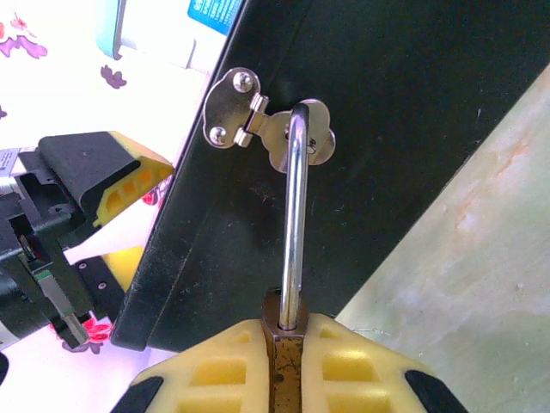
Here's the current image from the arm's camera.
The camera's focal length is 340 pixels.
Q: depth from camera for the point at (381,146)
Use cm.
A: 10.4 cm.
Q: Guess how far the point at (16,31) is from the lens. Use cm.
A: 49.3 cm.
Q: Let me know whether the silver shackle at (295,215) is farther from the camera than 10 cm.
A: No.
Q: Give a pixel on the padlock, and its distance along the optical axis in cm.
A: (287,366), 7.1 cm
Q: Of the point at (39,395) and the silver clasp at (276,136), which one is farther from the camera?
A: The point at (39,395).
